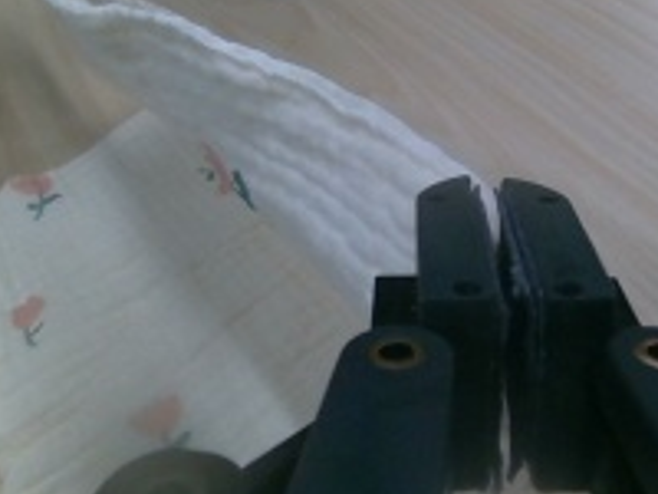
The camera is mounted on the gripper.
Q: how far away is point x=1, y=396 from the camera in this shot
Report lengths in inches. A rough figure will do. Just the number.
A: 11
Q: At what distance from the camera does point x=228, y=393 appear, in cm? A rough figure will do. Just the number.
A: 24
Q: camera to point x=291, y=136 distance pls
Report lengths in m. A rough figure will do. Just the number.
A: 0.17
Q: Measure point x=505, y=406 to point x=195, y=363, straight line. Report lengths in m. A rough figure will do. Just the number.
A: 0.18
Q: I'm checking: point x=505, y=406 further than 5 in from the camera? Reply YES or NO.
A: NO.
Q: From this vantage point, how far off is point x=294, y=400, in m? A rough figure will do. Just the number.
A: 0.23
